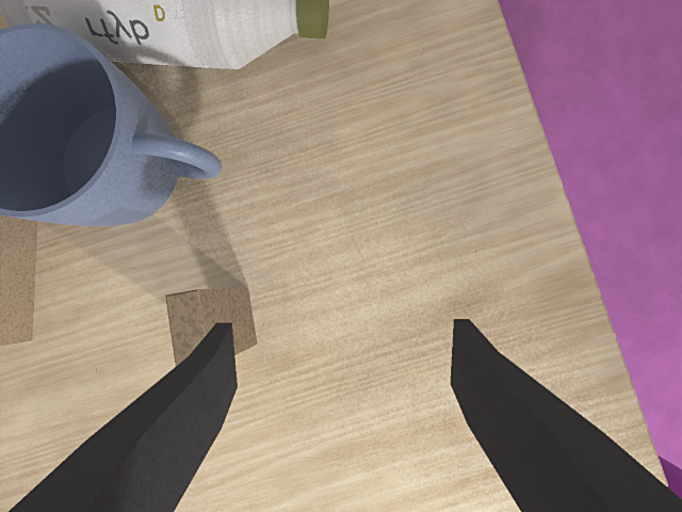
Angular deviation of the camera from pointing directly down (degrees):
5
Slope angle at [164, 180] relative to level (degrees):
82
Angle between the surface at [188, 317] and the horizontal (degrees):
0
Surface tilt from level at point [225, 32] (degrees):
62
